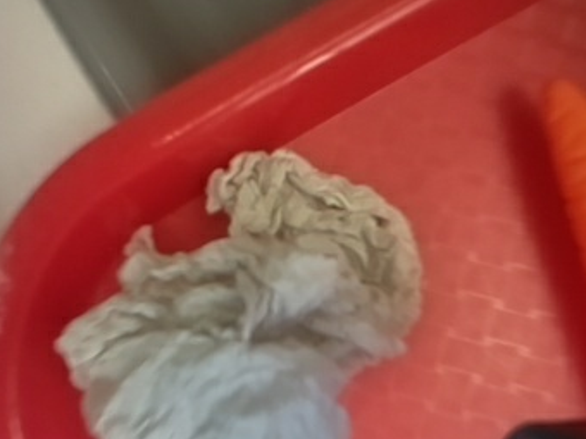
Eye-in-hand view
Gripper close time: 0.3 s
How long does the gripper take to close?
0.3 s
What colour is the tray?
The tray is red.
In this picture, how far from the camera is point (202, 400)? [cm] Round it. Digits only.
9
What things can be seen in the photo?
A tray, a crumpled cloth-like item, an orange object
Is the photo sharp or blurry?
Blurry
